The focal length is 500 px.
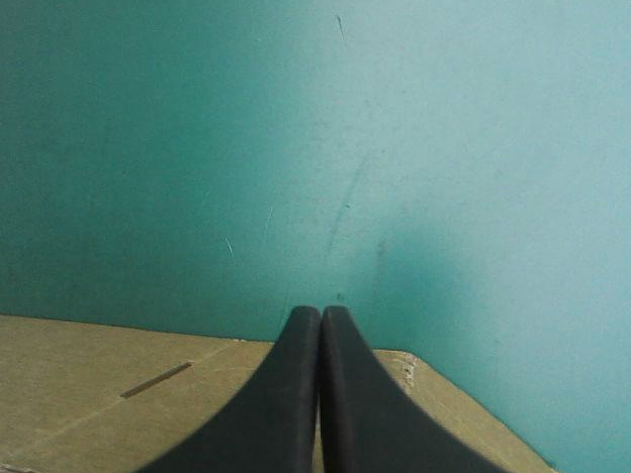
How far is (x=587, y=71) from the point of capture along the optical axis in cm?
27.2

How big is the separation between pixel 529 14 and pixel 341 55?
108 mm

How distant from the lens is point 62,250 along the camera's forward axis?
340 mm

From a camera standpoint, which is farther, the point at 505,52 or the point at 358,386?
the point at 505,52

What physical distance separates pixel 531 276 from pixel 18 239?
1.084 ft

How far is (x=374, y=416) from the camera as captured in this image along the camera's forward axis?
0.249 ft

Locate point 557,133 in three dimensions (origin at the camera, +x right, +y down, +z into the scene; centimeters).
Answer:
(13.3, -5.7, 27.5)

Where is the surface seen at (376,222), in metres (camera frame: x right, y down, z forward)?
(0.036, -0.008, 0.296)

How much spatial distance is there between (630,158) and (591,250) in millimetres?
53

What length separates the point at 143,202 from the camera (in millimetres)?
329

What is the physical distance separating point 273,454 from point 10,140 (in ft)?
1.194

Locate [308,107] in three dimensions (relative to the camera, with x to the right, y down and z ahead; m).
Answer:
(-0.004, -0.080, 0.306)

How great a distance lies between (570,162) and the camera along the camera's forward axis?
274 mm

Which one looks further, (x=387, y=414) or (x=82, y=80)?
(x=82, y=80)

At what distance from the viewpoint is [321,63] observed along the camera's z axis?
30.4 cm

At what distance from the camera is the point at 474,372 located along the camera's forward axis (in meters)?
0.285

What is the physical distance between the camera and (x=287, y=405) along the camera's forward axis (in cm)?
7.8

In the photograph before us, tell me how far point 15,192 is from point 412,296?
277mm

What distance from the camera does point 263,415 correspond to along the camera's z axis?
75 millimetres

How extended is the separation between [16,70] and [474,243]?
1.080ft

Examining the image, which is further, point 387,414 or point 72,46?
point 72,46
